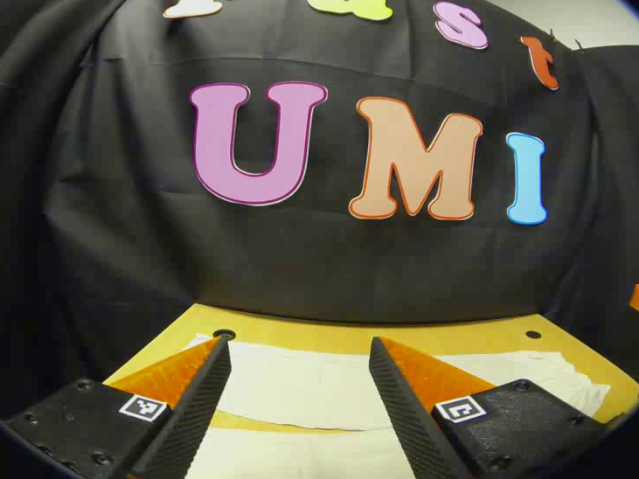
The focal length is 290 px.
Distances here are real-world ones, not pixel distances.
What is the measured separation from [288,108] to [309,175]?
158 millimetres

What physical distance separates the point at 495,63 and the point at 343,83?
1.243 feet

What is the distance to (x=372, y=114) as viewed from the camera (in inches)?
19.18

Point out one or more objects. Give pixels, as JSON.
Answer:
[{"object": "table", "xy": [357, 334]}]

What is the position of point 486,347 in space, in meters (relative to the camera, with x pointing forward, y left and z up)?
(0.488, -0.363, -0.272)

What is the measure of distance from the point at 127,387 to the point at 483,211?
63.3 cm

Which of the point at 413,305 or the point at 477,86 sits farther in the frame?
the point at 413,305

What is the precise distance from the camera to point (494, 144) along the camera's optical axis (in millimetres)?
477

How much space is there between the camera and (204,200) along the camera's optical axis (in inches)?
22.55

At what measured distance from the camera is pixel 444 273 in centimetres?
59.0

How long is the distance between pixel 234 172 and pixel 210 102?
182 mm

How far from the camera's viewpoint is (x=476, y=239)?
0.548 m

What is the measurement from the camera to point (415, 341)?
1.832 ft

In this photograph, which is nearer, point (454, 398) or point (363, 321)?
point (454, 398)

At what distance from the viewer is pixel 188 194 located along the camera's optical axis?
569mm

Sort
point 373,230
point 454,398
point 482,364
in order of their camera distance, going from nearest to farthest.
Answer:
1. point 454,398
2. point 482,364
3. point 373,230

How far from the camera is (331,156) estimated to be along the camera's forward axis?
0.524 metres

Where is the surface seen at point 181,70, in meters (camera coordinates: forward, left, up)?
(0.447, 0.298, 0.413)
